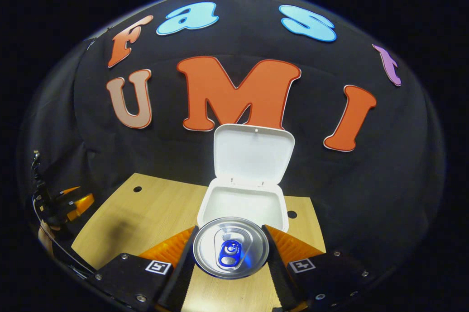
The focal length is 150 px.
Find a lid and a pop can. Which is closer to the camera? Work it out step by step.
Lid: pixel (254, 148), depth ~ 33.2 cm
Pop can: pixel (229, 243), depth ~ 9.7 cm
Comparison: 9.7 < 33.2
Answer: pop can
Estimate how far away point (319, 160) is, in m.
0.482
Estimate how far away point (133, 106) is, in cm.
42.1
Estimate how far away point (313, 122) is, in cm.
38.1
